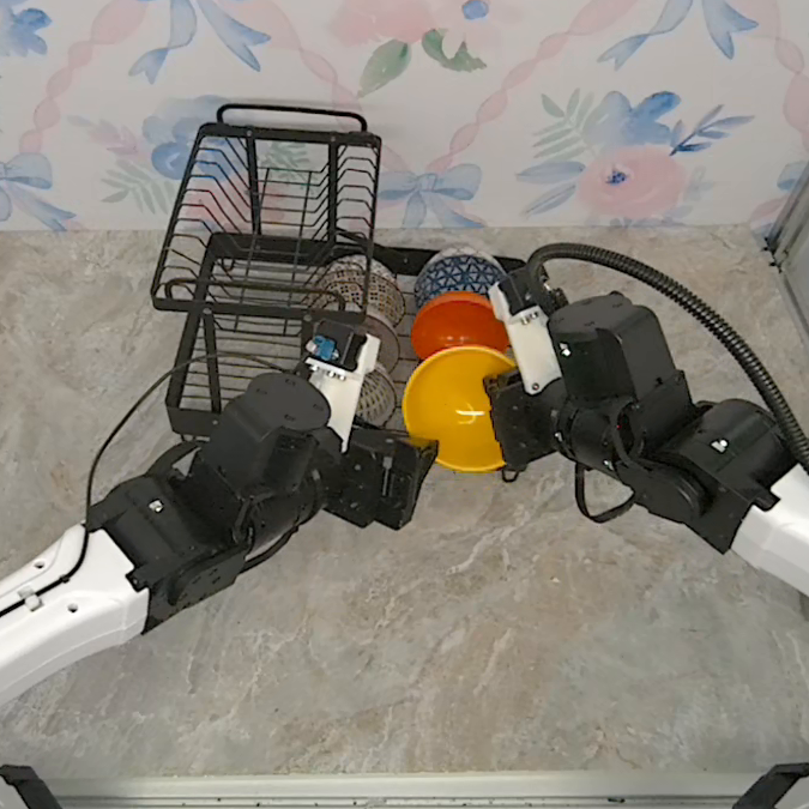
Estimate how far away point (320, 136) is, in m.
1.001
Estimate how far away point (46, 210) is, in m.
1.230
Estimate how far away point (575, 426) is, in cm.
63.0
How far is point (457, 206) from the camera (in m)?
1.236
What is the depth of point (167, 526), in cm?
54.4
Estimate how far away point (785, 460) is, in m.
0.522
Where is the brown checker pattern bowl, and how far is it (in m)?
(374, 289), 1.113 m
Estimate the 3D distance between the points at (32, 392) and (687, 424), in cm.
76.3
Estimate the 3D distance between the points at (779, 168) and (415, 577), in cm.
74.3
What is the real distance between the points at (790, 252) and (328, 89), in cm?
69.9
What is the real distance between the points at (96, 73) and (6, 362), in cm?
36.7
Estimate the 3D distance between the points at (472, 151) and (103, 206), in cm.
50.1
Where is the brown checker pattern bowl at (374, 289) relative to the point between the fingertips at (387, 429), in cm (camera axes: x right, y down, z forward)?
1.6, -13.5, 35.7
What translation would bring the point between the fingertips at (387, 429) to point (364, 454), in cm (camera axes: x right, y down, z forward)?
-2.6, 0.7, -10.7
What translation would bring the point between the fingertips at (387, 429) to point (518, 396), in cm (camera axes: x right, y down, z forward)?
9.3, -3.3, -7.2
